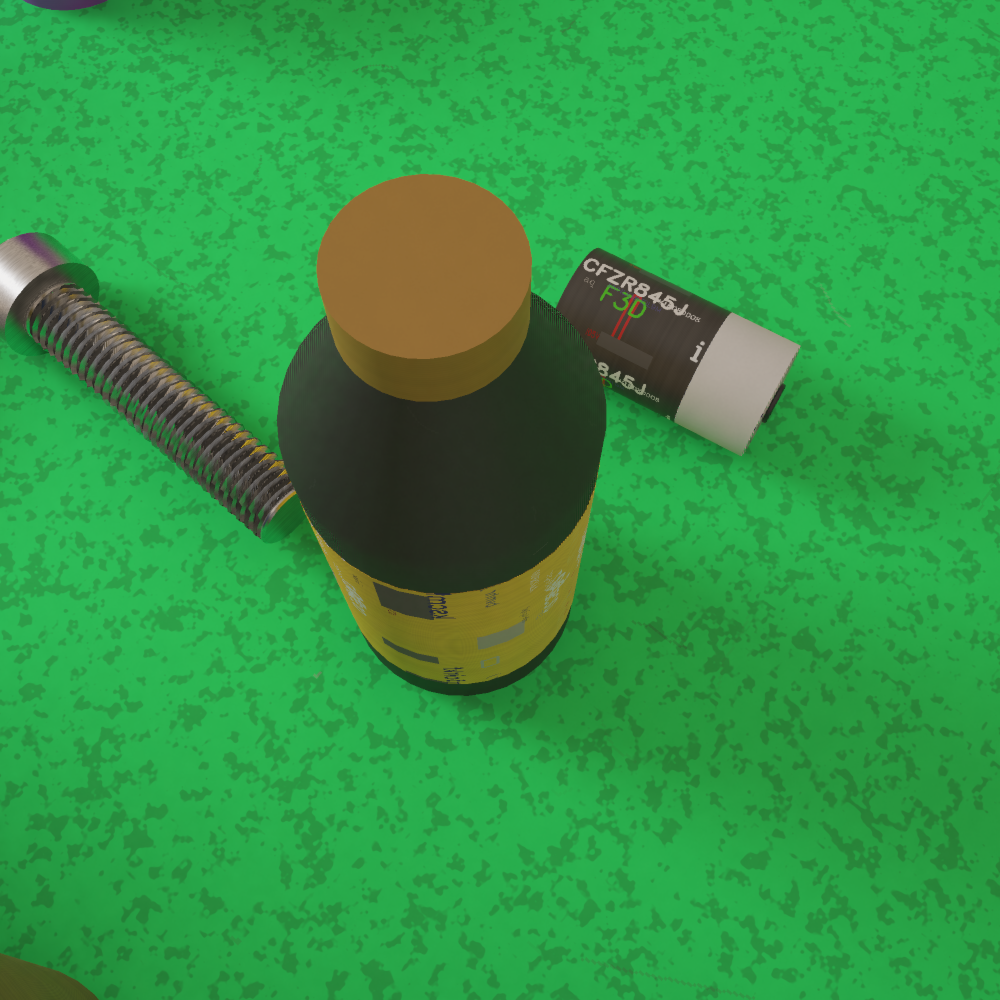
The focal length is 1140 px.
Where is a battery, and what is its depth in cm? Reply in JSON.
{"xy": [677, 350], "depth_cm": 29.3}
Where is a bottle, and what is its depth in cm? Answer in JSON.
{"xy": [443, 435], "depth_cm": 17.3}
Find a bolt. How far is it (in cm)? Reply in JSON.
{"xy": [139, 383], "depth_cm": 29.7}
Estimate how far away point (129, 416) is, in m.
0.301
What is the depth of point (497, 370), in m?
0.164
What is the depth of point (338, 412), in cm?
17.9
